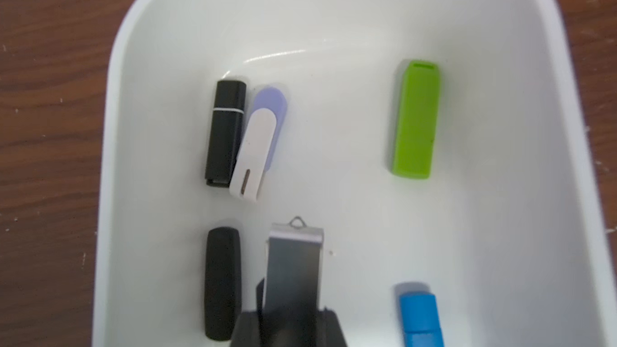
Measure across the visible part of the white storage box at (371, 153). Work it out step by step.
Actual size ≈ 16.9 cm
Opposite edges: (102, 153), (589, 153)
Size in pixels = 589 - 102 = 487 px
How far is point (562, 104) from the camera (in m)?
0.10
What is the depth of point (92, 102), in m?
0.20
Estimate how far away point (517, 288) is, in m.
0.13
